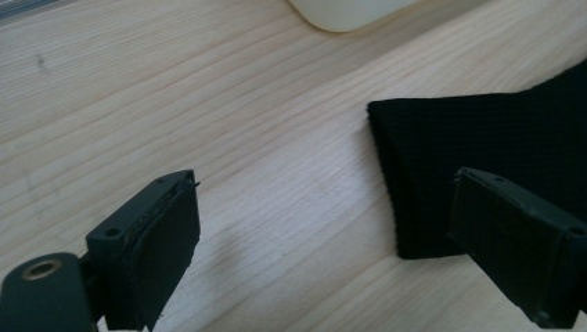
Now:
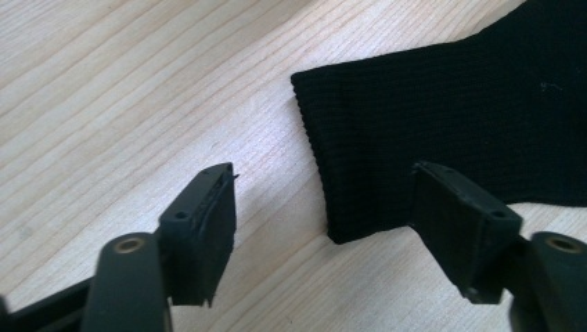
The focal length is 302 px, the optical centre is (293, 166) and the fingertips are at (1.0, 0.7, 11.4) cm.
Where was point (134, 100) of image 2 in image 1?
[221, 115]
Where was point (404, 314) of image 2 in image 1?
out of view
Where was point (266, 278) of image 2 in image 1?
[331, 296]
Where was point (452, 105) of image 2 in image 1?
[514, 145]
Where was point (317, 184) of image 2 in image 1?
[386, 205]
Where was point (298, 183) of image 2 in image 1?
[366, 203]
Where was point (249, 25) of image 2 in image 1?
[326, 68]
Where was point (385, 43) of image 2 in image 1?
[444, 92]
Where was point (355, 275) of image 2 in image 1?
[425, 304]
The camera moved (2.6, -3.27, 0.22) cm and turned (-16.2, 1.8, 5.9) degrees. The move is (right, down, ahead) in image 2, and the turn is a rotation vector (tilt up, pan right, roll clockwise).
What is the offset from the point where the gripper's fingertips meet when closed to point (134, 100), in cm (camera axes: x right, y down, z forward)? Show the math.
Same point in image 1: (221, 115)
Lens distortion: small
With the camera's turn undone = (221, 115) rotated by (16.2, -1.8, -5.9) degrees = (194, 29)
Disparity in y = 29 - 100 = -71 px
Pixels from centre = 29 - 166 = -137 px
Depth = (focal length · move down - pixels from centre · move ahead) / disparity = (302 · (-3.27) - (-137) · 0.22) / (-71) = (-987.54 - (-30.14)) / (-71) = -957.4 / (-71) = 13.5 cm
Right of the camera = (x - centre x) · depth / focal length = (134 - 293) · 13.5 / 302 = -7.1 cm
Down from the camera = (y - centre y) · depth / focal length = (100 - 166) · 13.5 / 302 = -3.0 cm
Offset = (right, down, depth) - fingertips = (-7.1, -3.0, 13.5) - (1.0, 0.7, 11.4) = (-8.1, -3.7, 2.1) cm
If I closed now, would that point be between the fingertips? no
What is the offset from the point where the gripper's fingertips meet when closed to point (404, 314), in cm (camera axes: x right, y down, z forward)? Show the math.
Same point in image 1: out of view, so can't triangulate
Estimated depth ≈ 12.6 cm
Right of the camera = (x - centre x) · depth / focal length = (404 - 293) · 12.6 / 302 = 4.6 cm
Down from the camera = (y - centre y) · depth / focal length = (314 - 166) · 12.6 / 302 = 6.2 cm
Offset = (right, down, depth) - fingertips = (4.6, 6.2, 12.6) - (1.0, 0.7, 11.4) = (3.6, 5.5, 1.2) cm
If I closed now, would that point be between the fingertips? no
